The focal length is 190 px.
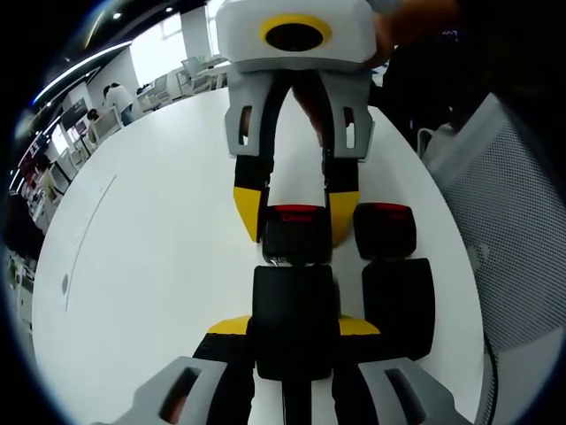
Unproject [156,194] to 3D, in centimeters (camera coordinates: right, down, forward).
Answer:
(-18.2, -4.2, 20.1)

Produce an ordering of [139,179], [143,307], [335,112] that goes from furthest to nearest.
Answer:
1. [139,179]
2. [143,307]
3. [335,112]

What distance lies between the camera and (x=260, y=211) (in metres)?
0.143

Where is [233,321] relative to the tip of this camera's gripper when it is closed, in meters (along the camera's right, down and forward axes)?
(-0.037, -0.004, -0.022)

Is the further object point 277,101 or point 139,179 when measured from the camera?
point 139,179

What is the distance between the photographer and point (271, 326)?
9.7 cm

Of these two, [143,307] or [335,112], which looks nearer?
[335,112]

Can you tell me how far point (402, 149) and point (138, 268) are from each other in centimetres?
38.5

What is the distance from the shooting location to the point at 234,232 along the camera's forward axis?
167 mm

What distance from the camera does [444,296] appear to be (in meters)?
0.125

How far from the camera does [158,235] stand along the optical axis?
6.61 inches

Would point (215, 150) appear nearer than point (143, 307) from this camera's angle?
No

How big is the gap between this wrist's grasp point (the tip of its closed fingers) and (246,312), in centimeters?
4.2

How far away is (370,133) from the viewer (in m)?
0.108

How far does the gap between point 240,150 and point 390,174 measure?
0.180m

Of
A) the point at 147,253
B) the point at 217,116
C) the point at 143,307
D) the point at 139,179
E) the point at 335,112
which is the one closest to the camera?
the point at 335,112

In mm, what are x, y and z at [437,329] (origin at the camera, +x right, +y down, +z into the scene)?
(128, 91, 109)

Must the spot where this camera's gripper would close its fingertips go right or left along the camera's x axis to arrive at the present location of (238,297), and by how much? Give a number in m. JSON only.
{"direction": "left", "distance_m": 0.046}

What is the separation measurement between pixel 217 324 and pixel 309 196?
5.65 inches

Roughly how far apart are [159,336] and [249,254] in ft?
0.383

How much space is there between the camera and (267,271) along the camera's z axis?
0.115m

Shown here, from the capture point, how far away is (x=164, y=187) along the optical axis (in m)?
0.207

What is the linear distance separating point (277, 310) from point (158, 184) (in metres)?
0.235

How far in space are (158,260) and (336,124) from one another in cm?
19.7

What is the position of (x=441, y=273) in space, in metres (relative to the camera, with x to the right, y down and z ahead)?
(0.146, 0.046, 0.137)

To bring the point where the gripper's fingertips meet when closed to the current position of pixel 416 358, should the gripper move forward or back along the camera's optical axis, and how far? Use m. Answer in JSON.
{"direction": "back", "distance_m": 0.030}

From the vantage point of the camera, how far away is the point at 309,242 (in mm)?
140
